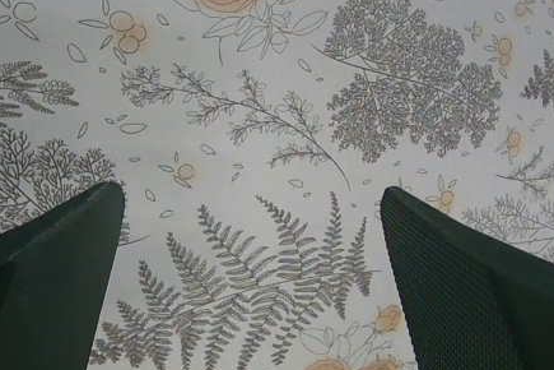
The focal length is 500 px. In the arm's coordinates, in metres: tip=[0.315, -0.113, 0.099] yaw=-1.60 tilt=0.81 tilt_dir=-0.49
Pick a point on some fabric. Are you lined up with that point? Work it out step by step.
Fabric: pixel (257, 24)
Where the gripper would land if lowered straight down: (170, 145)
Offset right in the picture ≈ 0.041 m
Offset up in the picture ≈ 0.054 m
Picture right, in the arm's axes = (cos(yaw), sin(yaw)) = (cos(-1.60), sin(-1.60)) = (-0.029, -1.000)
Picture up, in the arm's axes = (-sin(yaw), cos(yaw)) = (1.000, -0.029)
Move = offset right × picture right + offset up × picture up = 0.041 × (-0.029, -1.000) + 0.054 × (1.000, -0.029) = (0.053, -0.043) m
Target = tip + move = (0.315, -0.113) + (0.053, -0.043) = (0.368, -0.156) m
Length of the move = √(0.053² + (-0.043)²) = 0.068 m
Lined up (within 0.02 m)? 0.068 ≥ 0.02, so no
